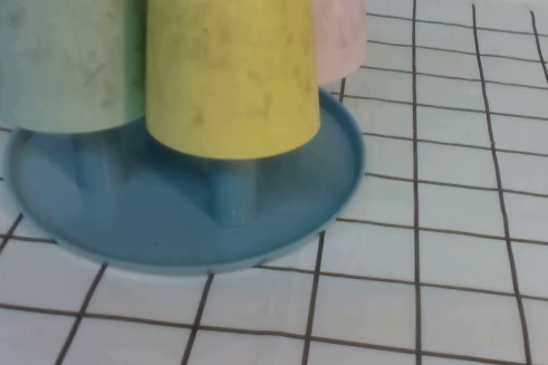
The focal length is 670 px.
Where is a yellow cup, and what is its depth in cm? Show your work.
Pixel: (231, 69)
Opposite edges: (147, 41), (314, 41)
Apparent span = 314 - 147 = 167 px
Real span: about 6.7 cm
Distance from the camera = focal length * real span / apparent span = 670 * 6.7 / 167 = 26.9 cm
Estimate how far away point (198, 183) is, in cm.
35.7
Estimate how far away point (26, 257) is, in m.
0.311
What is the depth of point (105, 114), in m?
0.296
